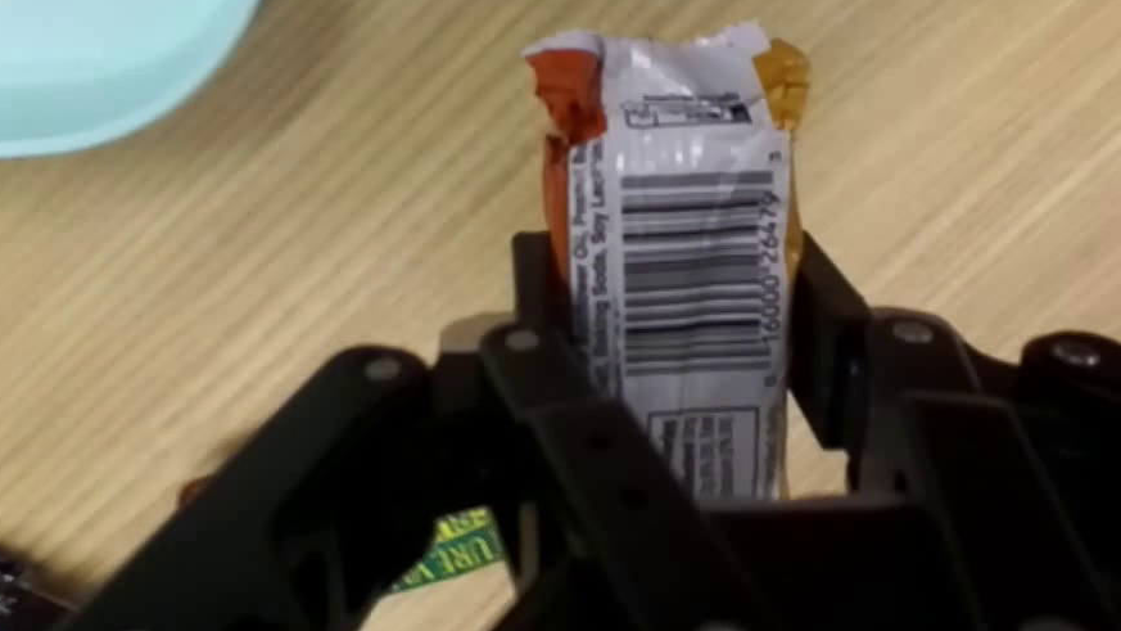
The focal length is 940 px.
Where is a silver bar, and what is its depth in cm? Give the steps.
Pixel: (690, 125)
Edge pixels: (559, 271), (796, 258)
Span in the image = √((796 - 559)² + (271 - 258)²) = 237 px
Actual span ≈ 3.6 cm
Depth = focal length · actual span / span in the image = 940 · 3.6 / 237 = 14.3 cm
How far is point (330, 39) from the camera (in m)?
0.240
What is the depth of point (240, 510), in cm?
9.4
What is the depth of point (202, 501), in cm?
9.5
